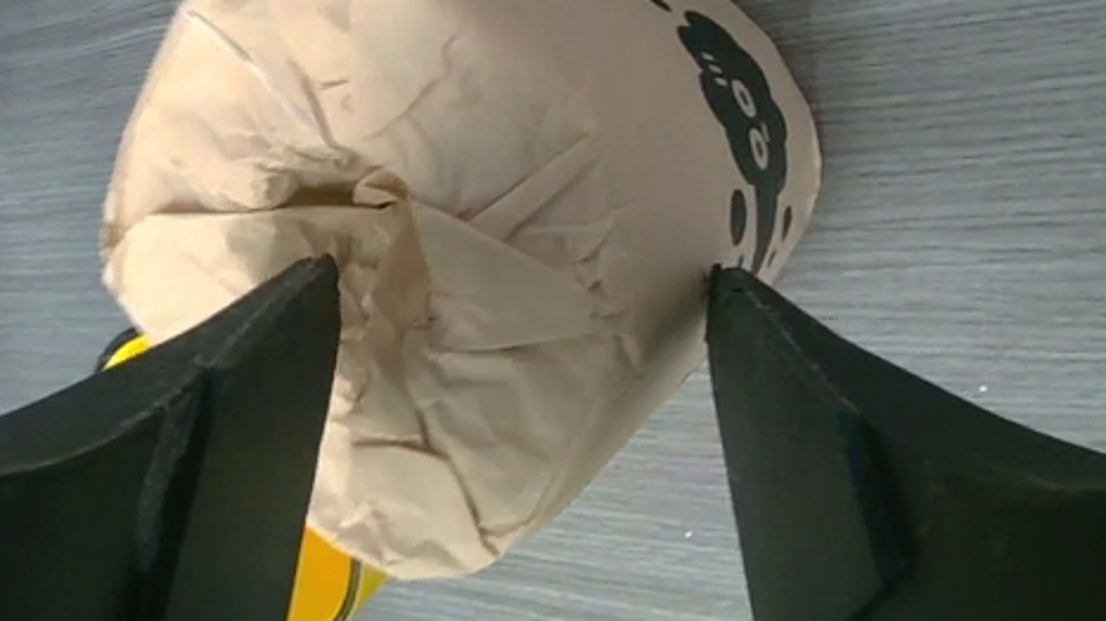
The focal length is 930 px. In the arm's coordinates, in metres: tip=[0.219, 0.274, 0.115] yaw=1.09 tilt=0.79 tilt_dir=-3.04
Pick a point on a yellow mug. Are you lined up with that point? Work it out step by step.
Yellow mug: pixel (335, 584)
Spot straight below the gripper: (519, 293)
Error right in the image ≈ -0.054 m
Error up in the image ≈ -0.084 m
Image right, in the arm's axes = (cos(yaw), sin(yaw)) = (cos(1.09), sin(1.09)) = (0.462, 0.887)
Image up, in the arm's axes = (-sin(yaw), cos(yaw)) = (-0.887, 0.462)
Move = error right × image right + error up × image up = -0.054 × (0.462, 0.887) + (-0.084) × (-0.887, 0.462) = (0.050, -0.087) m
Goal = tip + move = (0.219, 0.274) + (0.050, -0.087) = (0.269, 0.187) m
Length of the move = √(0.050² + (-0.087)²) = 0.100 m
Lined up (within 0.02 m)? 0.100 ≥ 0.02, so no
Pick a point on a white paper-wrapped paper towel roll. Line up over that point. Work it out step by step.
White paper-wrapped paper towel roll: pixel (524, 124)
Spot straight below the gripper: (519, 293)
Error right in the image ≈ 0.008 m
Error up in the image ≈ 0.030 m
Image right, in the arm's axes = (cos(yaw), sin(yaw)) = (cos(1.09), sin(1.09)) = (0.462, 0.887)
Image up, in the arm's axes = (-sin(yaw), cos(yaw)) = (-0.887, 0.462)
Move = error right × image right + error up × image up = 0.008 × (0.462, 0.887) + 0.030 × (-0.887, 0.462) = (-0.023, 0.021) m
Goal = tip + move = (0.219, 0.274) + (-0.023, 0.021) = (0.196, 0.295) m
Length of the move = √((-0.023)² + 0.021²) = 0.031 m
Lined up before moving (within 0.02 m)? 0.031 ≥ 0.02, so no
